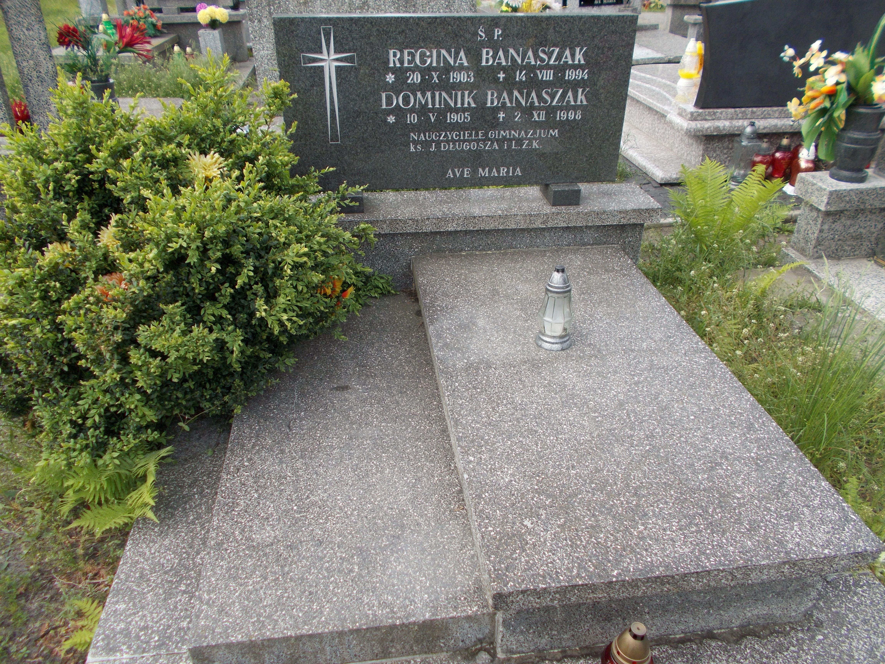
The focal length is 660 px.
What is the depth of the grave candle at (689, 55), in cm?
516.3
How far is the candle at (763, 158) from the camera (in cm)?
449.1
